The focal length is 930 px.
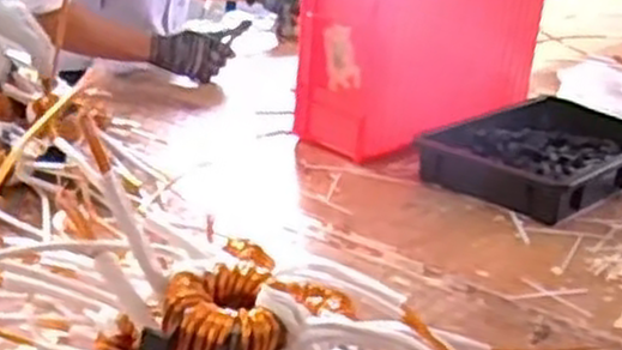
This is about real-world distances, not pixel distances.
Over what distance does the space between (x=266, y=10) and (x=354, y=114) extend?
0.719 m

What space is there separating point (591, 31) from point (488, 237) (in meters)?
1.020

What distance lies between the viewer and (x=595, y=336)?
88.6 centimetres

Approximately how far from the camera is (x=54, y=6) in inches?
61.97

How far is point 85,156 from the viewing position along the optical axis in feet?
3.819

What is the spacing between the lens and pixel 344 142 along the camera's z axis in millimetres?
1327

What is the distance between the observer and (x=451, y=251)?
1049 mm

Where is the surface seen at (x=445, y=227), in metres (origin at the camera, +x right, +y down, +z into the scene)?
(0.163, 0.063, 1.121)

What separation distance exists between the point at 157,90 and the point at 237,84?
0.508 feet

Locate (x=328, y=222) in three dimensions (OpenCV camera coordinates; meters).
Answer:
(0.023, 0.058, 1.131)

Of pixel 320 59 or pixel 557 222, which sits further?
pixel 320 59

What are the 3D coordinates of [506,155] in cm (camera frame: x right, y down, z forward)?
(27.7, -2.8, 130.8)

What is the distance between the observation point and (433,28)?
132.3 centimetres

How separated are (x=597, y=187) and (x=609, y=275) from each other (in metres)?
0.214

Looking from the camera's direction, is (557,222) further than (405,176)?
No

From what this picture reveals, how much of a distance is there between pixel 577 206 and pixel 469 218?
5.48 inches

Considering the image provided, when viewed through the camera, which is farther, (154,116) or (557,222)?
(154,116)

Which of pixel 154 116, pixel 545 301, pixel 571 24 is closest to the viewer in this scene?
pixel 545 301

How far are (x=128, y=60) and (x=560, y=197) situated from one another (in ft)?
2.861

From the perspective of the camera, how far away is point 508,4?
4.612 feet

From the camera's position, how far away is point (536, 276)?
1000 millimetres

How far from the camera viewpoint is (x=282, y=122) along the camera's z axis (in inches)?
57.24

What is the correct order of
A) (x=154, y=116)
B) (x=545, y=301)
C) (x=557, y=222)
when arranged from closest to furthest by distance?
(x=545, y=301)
(x=557, y=222)
(x=154, y=116)
